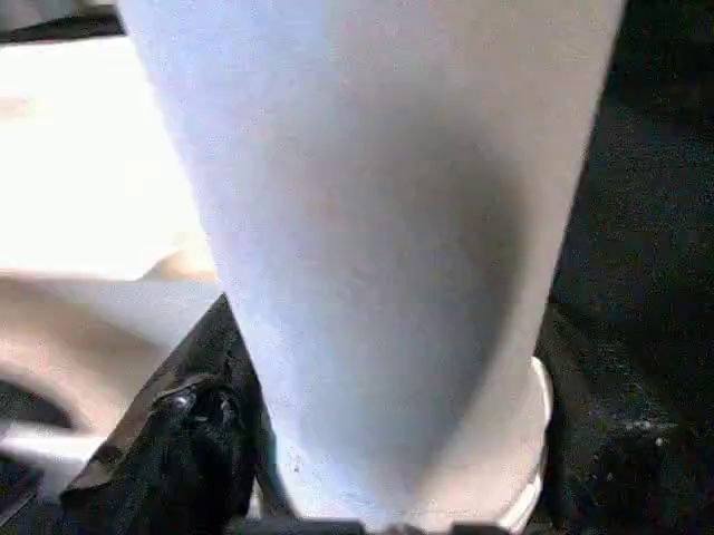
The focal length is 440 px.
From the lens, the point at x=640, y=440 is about 6.0 centimeters away.
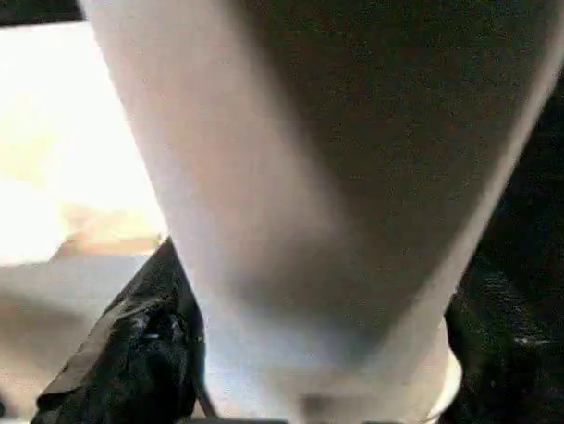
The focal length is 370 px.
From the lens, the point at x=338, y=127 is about 4.2 centimeters away.
